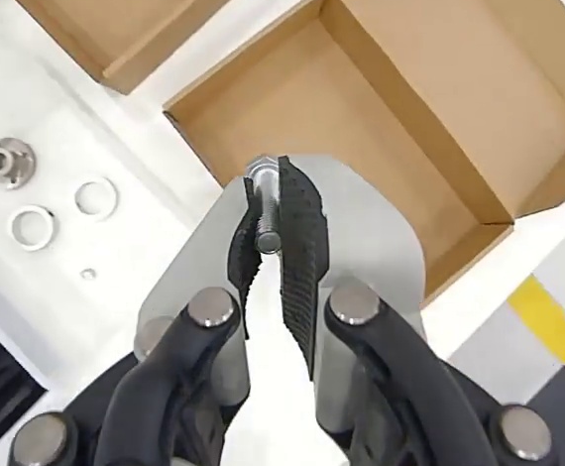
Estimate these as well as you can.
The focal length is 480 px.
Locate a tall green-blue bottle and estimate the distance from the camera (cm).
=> not in view
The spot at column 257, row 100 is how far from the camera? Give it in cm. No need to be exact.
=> about 53cm
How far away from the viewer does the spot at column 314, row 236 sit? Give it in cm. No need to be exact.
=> about 11cm
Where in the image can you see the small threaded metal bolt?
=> column 269, row 199
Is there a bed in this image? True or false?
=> false
